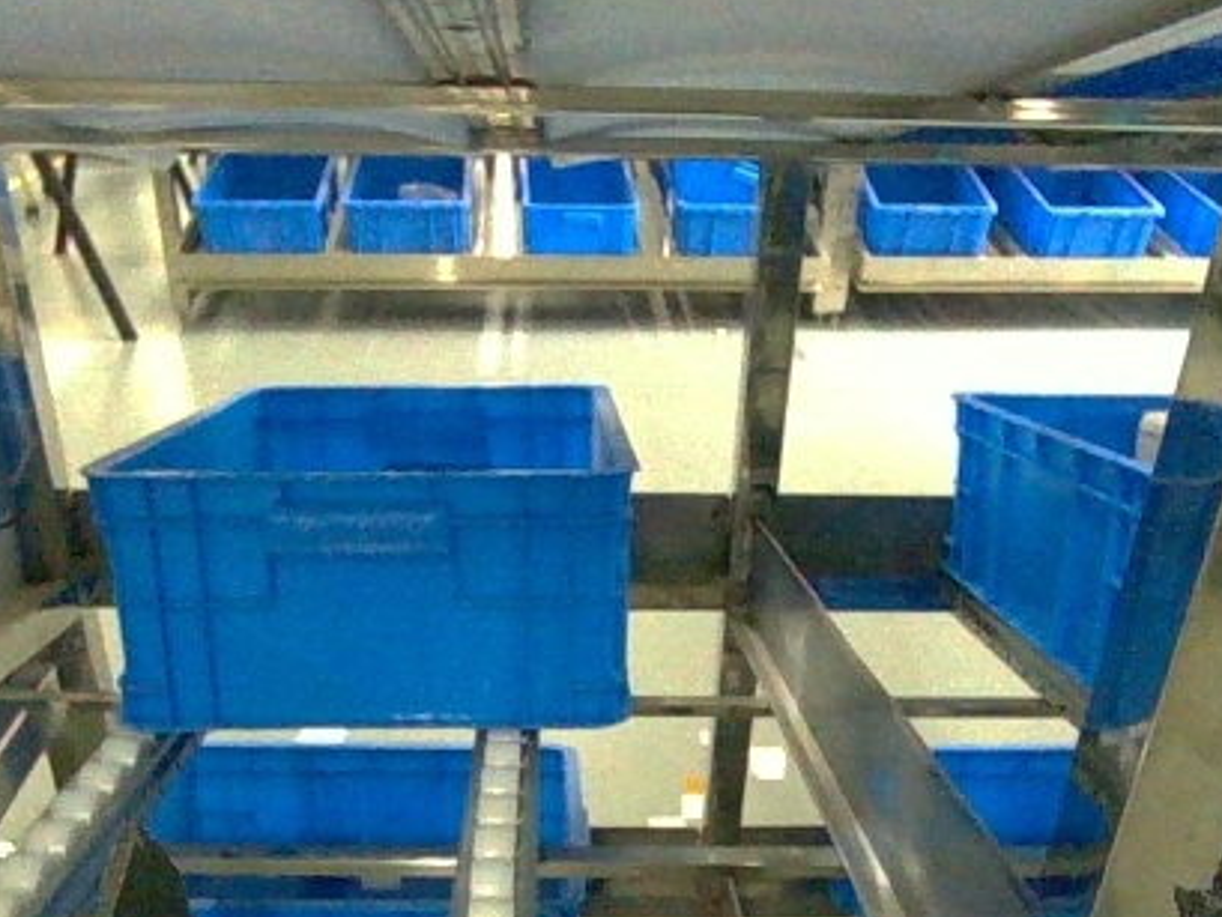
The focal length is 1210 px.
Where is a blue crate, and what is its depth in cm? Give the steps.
Location: (333, 557)
Endpoints: (116, 561), (629, 554)
Span in the image = √((629 − 116)² + (561 − 554)²) = 513 px
Real span ≈ 30.0 cm
Distance from the camera = focal length × real span / span in the image = 1210 × 30.0 / 513 = 70.8 cm
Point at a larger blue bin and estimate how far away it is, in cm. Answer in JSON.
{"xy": [258, 796], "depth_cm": 128.0}
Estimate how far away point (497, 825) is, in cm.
65.5
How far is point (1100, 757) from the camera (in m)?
0.362
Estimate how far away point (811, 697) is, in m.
0.827
